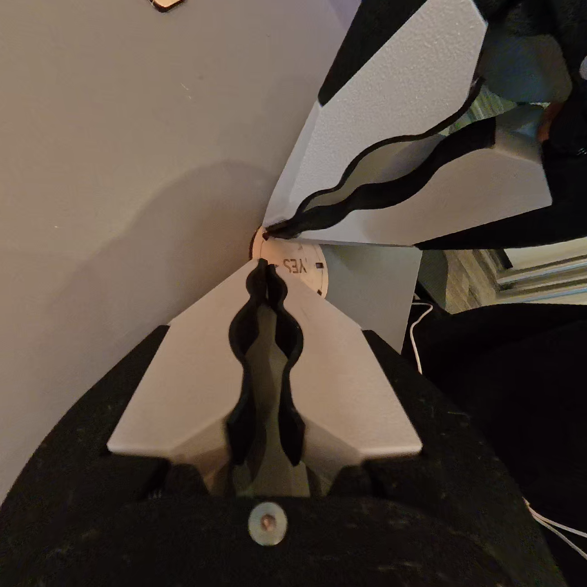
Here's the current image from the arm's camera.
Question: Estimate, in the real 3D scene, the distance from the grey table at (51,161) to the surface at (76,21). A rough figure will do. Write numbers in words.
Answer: six centimetres

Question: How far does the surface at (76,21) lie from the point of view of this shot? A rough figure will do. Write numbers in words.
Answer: twelve centimetres

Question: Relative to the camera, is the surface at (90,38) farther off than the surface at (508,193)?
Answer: yes

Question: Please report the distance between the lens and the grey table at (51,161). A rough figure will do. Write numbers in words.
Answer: ten centimetres

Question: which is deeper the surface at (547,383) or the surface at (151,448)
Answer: the surface at (547,383)

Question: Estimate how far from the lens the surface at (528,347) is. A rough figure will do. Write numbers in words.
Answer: twenty-three centimetres

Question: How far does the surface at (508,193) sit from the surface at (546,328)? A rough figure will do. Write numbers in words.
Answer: twenty centimetres

